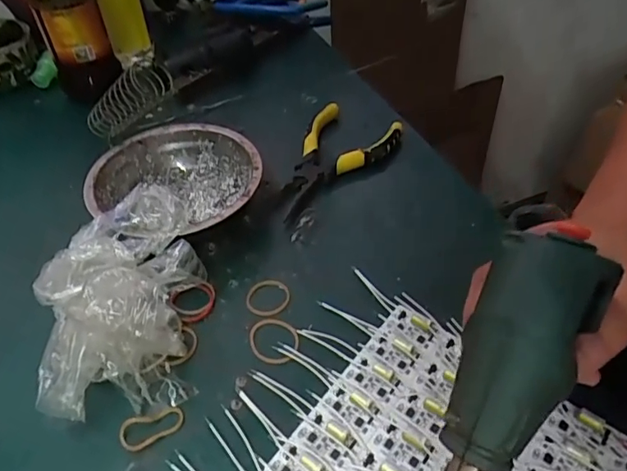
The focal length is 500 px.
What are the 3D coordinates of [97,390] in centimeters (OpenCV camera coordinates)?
(-12.8, 9.2, 29.3)

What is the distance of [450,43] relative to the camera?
75.1cm

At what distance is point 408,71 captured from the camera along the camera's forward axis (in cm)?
76.3

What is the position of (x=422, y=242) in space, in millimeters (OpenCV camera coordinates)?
(82, 5, 373)

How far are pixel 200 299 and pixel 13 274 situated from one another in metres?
0.487

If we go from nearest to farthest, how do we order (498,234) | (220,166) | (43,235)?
(498,234)
(220,166)
(43,235)

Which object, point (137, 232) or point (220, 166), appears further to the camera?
point (220, 166)

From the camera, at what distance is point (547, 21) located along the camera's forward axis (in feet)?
2.391

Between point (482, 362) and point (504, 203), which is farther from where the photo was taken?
point (504, 203)

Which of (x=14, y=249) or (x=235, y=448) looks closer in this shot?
(x=235, y=448)

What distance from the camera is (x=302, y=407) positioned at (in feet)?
0.931

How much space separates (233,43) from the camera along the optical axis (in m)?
0.457

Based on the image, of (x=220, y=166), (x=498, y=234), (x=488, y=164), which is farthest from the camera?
(x=488, y=164)

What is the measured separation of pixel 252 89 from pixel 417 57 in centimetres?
34.8

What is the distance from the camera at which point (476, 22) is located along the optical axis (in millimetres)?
699

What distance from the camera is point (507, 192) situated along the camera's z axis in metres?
1.091

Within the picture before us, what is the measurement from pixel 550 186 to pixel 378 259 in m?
0.910

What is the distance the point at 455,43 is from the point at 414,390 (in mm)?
627

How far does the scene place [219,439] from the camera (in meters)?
0.270

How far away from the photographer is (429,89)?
0.843m

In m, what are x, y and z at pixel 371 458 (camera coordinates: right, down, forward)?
(0.031, 0.119, 0.264)

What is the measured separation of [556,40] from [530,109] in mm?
156

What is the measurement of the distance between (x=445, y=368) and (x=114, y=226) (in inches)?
8.99
